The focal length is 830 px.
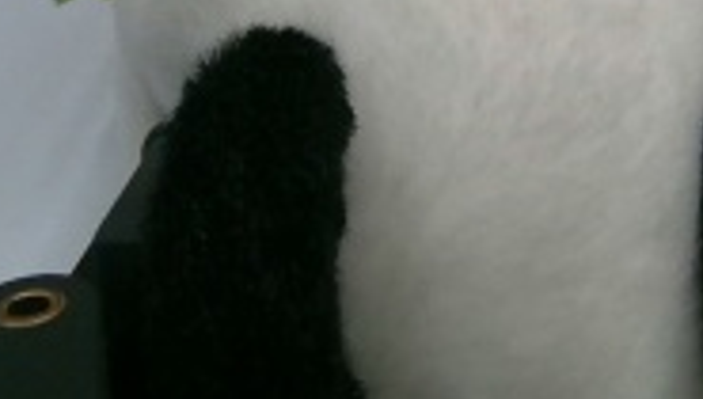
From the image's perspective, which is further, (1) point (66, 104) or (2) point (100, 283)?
(1) point (66, 104)

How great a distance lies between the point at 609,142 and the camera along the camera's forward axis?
0.078 meters

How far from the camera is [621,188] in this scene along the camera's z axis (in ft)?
0.259

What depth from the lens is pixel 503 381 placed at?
0.263 feet

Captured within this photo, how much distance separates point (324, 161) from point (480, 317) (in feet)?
0.068

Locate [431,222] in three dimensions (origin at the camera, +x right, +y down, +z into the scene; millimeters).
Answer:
(7, 2, 76)

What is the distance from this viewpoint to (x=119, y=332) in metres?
0.078

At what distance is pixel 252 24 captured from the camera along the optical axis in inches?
3.13

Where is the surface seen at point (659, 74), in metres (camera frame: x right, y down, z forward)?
(0.030, -0.012, 0.079)

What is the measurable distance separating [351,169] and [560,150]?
20 millimetres

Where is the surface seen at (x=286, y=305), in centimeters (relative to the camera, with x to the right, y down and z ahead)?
(-0.6, 0.9, 7.4)

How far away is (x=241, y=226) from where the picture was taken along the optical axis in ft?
0.240

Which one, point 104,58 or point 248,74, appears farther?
point 104,58

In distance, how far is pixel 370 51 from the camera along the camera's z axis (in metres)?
0.075

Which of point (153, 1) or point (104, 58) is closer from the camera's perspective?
point (153, 1)

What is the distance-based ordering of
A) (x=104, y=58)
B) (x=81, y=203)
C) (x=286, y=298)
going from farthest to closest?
1. (x=104, y=58)
2. (x=81, y=203)
3. (x=286, y=298)

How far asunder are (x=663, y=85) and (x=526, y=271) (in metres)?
0.023

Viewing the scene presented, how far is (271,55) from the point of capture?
0.248ft

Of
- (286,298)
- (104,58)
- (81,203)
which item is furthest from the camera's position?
(104,58)

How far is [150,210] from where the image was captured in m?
0.077
